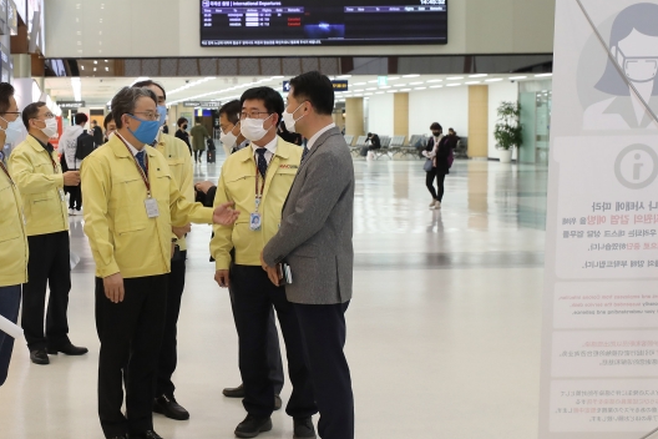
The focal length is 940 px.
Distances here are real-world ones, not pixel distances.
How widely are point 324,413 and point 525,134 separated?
35.3 m

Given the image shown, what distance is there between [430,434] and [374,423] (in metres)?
0.32

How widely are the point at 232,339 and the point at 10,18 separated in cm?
575

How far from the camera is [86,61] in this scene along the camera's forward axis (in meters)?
19.9

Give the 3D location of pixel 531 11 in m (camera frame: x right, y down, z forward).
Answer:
(4.43, -4.54, 20.75)

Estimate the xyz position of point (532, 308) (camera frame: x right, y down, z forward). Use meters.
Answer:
(1.64, 0.72, 7.64)

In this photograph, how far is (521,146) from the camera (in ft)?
126

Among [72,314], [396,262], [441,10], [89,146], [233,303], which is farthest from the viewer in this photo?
[441,10]

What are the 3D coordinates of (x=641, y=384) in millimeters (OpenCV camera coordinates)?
(1089, 576, 3307)

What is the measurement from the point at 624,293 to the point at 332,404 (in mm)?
1269

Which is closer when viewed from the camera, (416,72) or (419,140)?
(416,72)

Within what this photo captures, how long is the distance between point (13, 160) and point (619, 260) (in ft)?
12.9

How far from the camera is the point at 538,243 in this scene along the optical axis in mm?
11797

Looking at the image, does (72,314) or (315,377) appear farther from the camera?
(72,314)

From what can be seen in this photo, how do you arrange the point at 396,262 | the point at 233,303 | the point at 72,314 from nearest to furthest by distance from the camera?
the point at 233,303 → the point at 72,314 → the point at 396,262

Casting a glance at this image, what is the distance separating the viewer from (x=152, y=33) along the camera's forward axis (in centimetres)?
2007

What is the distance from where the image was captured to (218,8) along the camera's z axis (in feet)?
65.9

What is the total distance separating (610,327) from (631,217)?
1.27ft

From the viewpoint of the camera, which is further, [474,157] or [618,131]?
[474,157]

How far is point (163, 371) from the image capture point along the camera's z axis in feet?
16.2

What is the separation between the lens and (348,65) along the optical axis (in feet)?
66.1

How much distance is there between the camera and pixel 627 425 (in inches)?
131

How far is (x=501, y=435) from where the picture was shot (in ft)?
14.7
